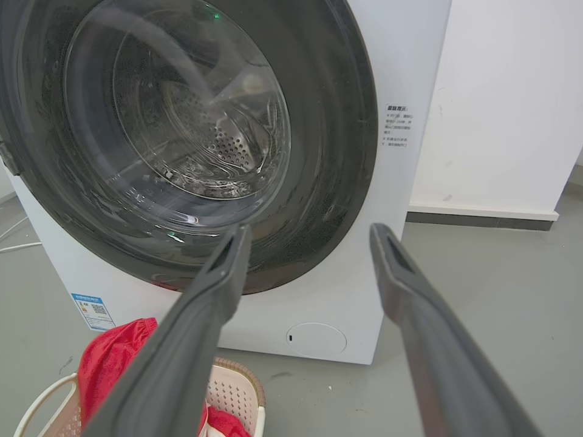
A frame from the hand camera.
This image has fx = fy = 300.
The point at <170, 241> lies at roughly 476 mm from the camera.
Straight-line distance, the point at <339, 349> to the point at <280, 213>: 347 mm.
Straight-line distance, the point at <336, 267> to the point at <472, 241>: 732 mm.
